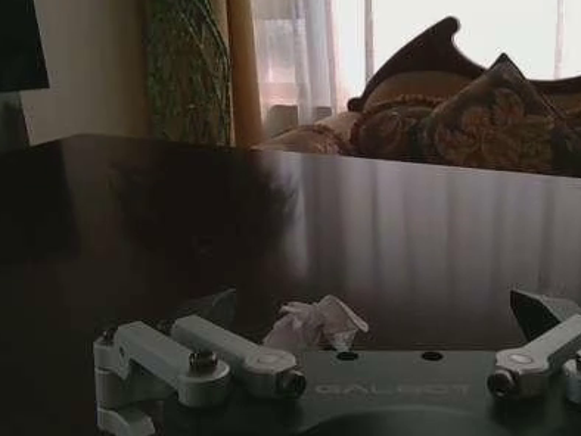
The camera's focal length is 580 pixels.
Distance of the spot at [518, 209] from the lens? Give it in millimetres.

408 millimetres.

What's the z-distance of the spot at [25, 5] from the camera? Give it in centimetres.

210.0 centimetres.

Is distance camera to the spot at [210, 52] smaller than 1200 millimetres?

Nope.

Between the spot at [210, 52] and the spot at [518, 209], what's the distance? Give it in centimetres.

180.4 centimetres.

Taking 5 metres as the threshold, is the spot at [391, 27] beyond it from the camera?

Nope.

